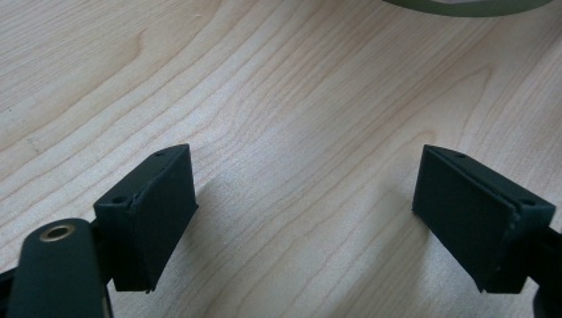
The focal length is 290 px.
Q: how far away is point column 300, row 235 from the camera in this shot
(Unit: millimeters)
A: About 97 millimeters from the camera.
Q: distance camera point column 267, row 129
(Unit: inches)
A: Roughly 4.5 inches.
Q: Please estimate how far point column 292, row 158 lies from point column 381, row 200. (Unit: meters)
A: Around 0.036 meters, point to point.
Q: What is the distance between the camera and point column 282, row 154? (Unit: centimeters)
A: Looks like 11.0 centimeters.
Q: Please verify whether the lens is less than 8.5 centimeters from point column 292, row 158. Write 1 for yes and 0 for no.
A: 0
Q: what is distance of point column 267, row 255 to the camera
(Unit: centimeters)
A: About 9.5 centimeters from the camera.
